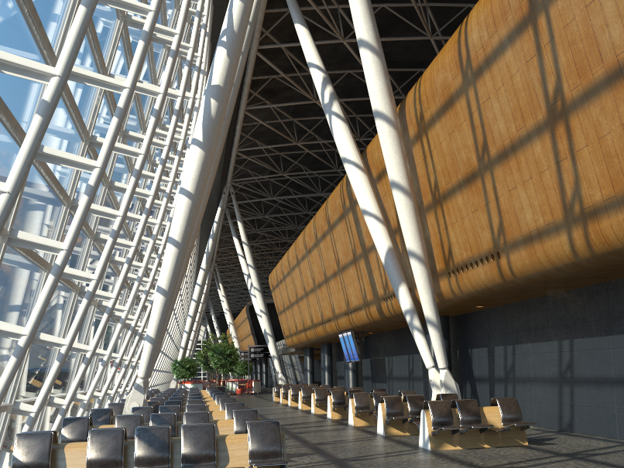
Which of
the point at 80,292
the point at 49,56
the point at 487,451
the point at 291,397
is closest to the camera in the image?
the point at 49,56

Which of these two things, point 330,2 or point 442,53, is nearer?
point 442,53

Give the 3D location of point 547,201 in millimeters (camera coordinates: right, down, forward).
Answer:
(3981, -547, 11464)

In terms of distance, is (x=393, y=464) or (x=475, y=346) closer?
(x=393, y=464)

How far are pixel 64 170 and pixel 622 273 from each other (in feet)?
31.3

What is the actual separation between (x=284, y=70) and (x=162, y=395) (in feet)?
65.3

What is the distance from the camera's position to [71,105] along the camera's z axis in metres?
10.1

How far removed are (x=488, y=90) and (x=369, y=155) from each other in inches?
296

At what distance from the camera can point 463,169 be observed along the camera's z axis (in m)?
14.3

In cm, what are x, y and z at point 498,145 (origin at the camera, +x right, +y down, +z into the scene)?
(344, -162, 1268)

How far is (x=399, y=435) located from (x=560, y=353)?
398cm

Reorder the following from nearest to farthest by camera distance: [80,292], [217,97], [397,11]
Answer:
[80,292] → [217,97] → [397,11]

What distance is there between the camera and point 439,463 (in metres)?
10.2

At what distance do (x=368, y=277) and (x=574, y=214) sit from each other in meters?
12.3

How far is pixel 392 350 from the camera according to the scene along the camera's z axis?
2724cm

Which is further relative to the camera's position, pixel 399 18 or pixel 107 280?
pixel 399 18

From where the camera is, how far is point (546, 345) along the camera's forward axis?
15212 mm

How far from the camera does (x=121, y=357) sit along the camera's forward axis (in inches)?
735

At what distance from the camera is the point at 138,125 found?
16693 mm

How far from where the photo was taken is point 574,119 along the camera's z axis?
10307 mm

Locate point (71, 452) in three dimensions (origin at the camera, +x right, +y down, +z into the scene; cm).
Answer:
(-286, 260, 805)

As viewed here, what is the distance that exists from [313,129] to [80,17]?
40.3 meters

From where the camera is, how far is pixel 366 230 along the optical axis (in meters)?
21.8
